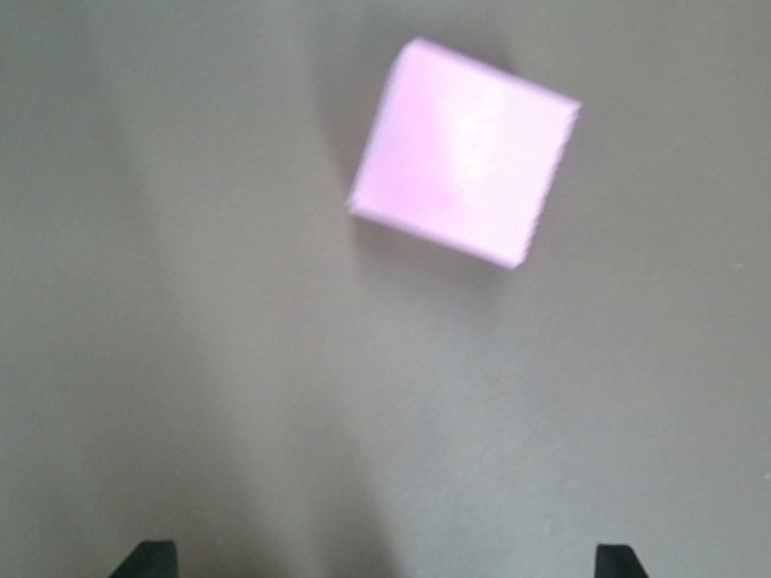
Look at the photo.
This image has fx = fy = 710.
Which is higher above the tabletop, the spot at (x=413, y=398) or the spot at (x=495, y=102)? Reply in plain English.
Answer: It's the spot at (x=495, y=102).
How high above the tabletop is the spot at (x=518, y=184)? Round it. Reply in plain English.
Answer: It's 0.06 m up.
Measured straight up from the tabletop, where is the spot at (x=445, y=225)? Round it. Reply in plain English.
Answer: Its height is 0.06 m.
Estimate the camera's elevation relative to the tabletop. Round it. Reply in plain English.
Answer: It's 0.31 m up.
